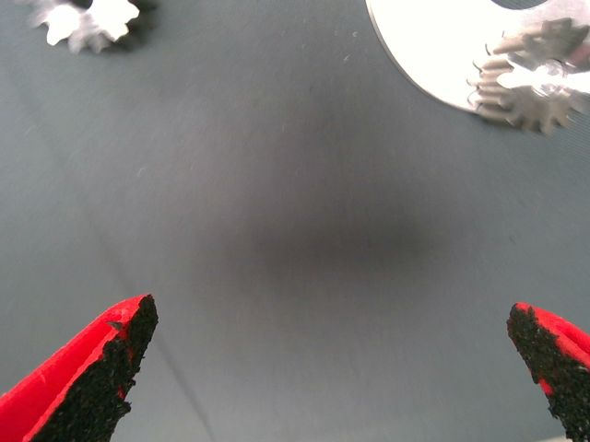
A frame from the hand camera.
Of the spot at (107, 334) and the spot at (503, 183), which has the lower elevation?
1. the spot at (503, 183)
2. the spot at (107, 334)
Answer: 1
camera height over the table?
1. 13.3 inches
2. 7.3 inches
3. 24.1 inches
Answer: 2
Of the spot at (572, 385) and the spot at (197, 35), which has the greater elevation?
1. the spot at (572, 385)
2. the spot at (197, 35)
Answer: 1
